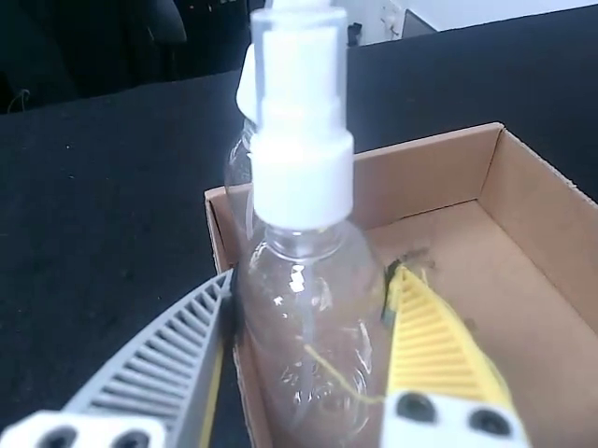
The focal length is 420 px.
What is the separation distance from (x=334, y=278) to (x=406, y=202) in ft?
0.53

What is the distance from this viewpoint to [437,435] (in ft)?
0.23

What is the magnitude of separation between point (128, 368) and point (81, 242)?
218 millimetres

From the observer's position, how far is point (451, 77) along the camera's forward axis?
1.351ft

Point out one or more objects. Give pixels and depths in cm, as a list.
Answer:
- box floor [486,281]: 22.9 cm

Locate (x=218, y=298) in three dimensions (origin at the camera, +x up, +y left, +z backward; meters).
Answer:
(-0.021, 0.018, -0.113)

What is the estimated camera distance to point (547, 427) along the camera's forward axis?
0.575ft

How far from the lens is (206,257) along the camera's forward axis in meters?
0.26

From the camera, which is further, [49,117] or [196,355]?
[49,117]

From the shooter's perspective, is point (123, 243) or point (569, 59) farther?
point (569, 59)

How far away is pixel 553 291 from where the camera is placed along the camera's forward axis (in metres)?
0.22

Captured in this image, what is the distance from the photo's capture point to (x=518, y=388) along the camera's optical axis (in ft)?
0.61

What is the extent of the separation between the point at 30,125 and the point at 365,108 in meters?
0.31

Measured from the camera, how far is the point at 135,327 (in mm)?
229

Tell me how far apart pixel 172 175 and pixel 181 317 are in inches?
9.41

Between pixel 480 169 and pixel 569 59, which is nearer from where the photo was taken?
pixel 480 169

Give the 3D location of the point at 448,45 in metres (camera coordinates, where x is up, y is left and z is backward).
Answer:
(0.189, -0.177, -0.465)

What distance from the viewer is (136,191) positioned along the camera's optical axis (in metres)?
0.32
